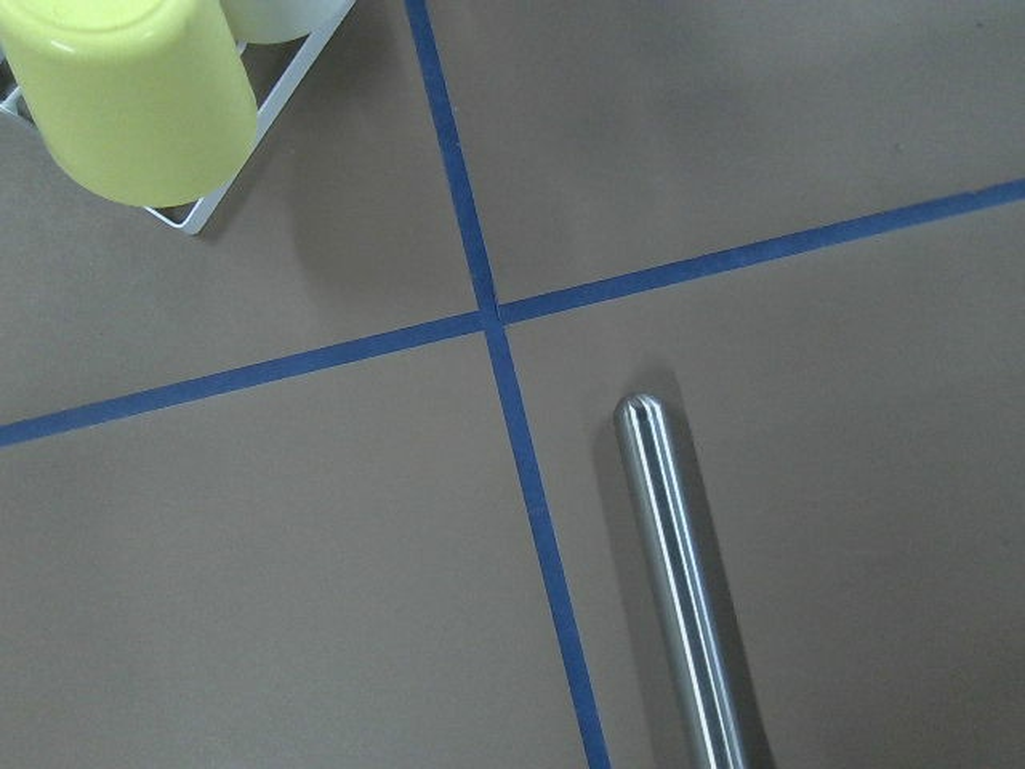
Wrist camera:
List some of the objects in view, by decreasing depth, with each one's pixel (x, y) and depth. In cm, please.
white wire rack: [191, 218]; 34.4 cm
silver metal rod: [647, 449]; 33.3 cm
yellow-green plastic cup: [152, 103]; 22.5 cm

